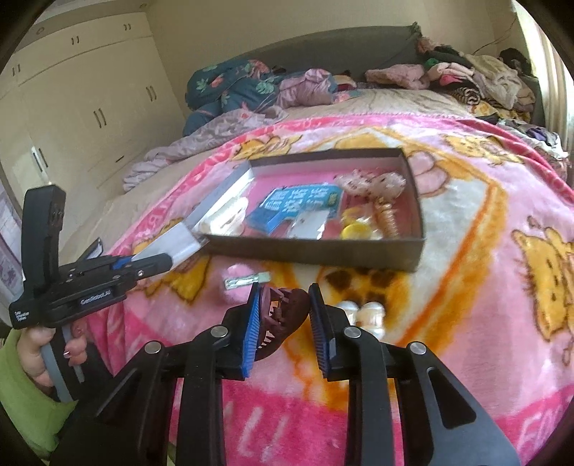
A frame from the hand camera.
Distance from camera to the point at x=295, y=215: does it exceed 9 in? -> Yep.
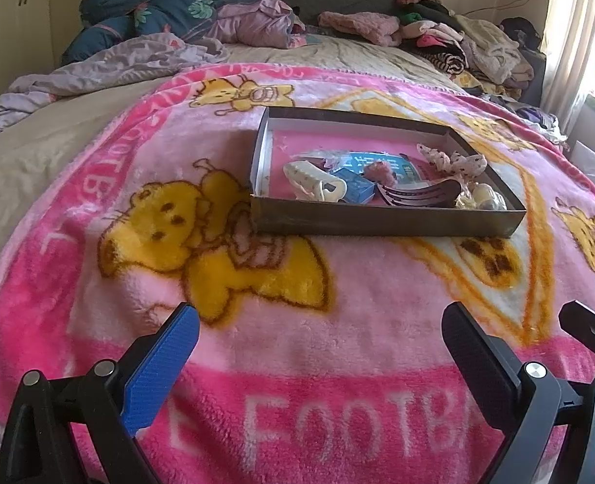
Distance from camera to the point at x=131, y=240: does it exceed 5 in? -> Yep.
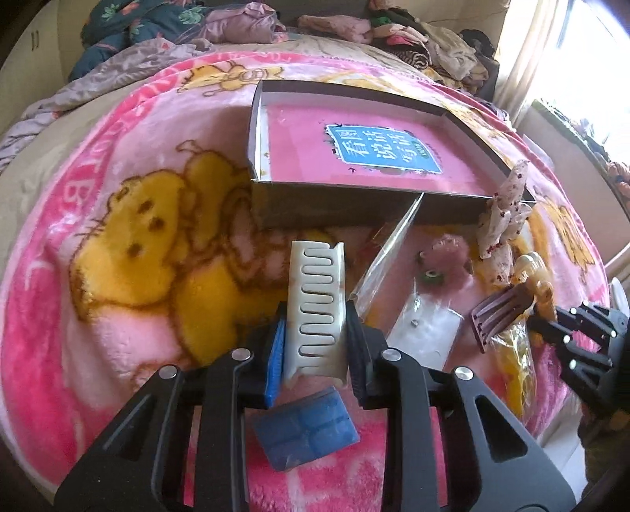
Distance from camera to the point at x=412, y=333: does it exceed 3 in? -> Yep.
